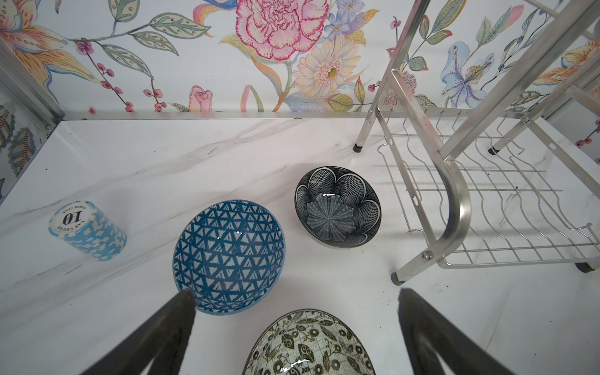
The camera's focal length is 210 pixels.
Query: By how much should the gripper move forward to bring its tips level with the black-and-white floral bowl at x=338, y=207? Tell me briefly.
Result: 8.3 inches ahead.
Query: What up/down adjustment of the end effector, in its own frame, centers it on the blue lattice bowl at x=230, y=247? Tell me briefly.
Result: Shift 4.3 inches down.
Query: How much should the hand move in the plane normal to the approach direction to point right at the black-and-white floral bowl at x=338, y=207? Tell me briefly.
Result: Go 2.6 inches to the right and 3.5 inches down.
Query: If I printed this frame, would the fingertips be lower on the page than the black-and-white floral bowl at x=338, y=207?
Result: Yes.
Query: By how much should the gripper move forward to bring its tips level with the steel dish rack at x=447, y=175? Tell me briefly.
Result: 4.6 inches ahead.
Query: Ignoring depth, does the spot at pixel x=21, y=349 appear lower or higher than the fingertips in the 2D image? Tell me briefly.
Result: The spot at pixel x=21, y=349 is lower in the 2D image.
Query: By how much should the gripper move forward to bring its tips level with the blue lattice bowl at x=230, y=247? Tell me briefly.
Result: 5.9 inches ahead.
